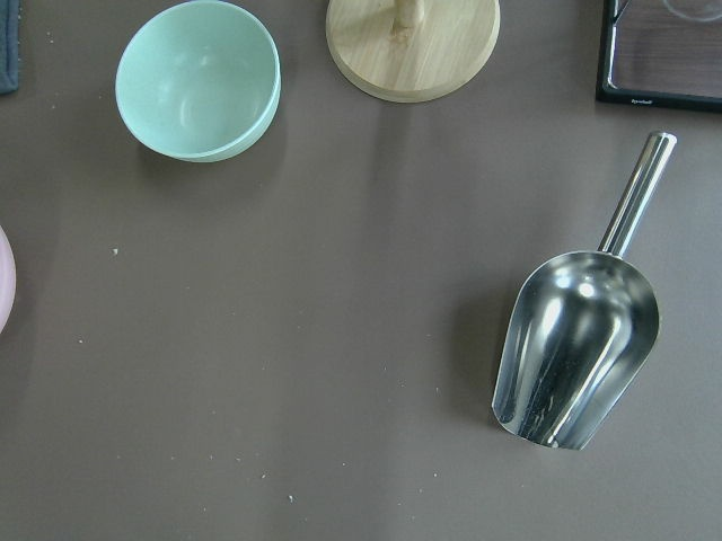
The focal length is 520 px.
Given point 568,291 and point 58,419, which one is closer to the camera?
point 568,291

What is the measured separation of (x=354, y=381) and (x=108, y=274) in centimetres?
23.4

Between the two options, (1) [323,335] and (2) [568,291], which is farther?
(1) [323,335]

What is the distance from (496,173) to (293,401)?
0.250m

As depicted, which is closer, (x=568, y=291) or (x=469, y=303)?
(x=568, y=291)

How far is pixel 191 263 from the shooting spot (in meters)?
0.447

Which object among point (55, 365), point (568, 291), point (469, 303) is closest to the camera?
point (568, 291)

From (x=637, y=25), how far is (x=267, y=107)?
314mm

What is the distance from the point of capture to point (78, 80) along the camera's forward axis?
489 millimetres

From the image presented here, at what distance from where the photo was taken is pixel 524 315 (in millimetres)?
379

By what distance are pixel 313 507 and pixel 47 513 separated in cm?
22.1

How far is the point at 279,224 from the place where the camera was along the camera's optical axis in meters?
0.444

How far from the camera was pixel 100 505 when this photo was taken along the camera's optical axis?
0.422 metres

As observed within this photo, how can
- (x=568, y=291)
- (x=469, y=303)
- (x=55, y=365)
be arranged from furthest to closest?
(x=55, y=365)
(x=469, y=303)
(x=568, y=291)

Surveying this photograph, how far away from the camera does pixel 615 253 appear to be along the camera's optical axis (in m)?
0.368

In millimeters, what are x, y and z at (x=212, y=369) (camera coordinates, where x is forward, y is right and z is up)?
(430, -123, -83)

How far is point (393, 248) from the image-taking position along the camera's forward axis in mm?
430

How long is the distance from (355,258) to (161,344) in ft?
0.585

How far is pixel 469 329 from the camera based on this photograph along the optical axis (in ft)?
1.356

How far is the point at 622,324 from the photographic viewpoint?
1.222 ft

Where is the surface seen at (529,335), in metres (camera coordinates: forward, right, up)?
(0.381, 0.122, -0.049)

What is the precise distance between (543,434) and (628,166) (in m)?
0.224

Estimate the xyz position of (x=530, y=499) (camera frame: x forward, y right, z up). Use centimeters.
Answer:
(38.8, 12.5, -17.2)
